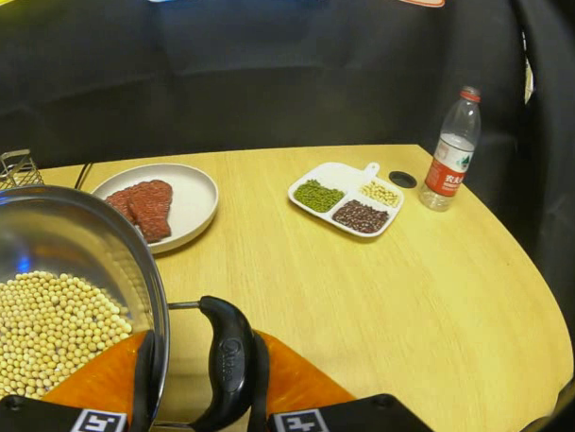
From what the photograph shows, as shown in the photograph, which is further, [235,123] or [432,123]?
[432,123]

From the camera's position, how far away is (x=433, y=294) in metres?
0.340

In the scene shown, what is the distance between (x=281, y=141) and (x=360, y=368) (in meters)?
0.512

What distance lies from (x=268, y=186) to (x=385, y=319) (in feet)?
0.997

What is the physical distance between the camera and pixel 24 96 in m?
0.395

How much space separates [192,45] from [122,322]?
20.59 inches

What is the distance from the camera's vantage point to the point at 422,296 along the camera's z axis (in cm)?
33.9

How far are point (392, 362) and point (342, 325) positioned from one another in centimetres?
7.5

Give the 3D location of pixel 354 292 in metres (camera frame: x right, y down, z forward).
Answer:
(0.083, 0.099, 0.341)

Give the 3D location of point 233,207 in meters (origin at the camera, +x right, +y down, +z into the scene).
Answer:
(-0.081, -0.014, 0.453)

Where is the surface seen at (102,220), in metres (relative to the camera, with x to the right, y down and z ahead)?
(-0.119, 0.004, 0.171)

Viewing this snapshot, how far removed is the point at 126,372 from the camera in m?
0.087

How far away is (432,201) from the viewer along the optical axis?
47.1 centimetres

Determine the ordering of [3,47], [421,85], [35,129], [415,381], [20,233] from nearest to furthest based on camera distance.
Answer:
1. [20,233]
2. [415,381]
3. [3,47]
4. [35,129]
5. [421,85]

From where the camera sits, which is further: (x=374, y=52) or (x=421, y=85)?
(x=421, y=85)

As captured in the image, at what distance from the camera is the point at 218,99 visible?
0.539m

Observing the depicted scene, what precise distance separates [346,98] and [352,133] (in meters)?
0.093

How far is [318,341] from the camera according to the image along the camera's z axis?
0.941 ft

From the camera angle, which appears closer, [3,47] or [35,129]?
[3,47]

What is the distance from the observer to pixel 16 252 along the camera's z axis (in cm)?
17.8

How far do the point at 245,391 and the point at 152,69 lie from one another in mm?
577

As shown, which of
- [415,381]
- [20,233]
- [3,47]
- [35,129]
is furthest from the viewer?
[35,129]

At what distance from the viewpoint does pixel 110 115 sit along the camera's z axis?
19.53 inches
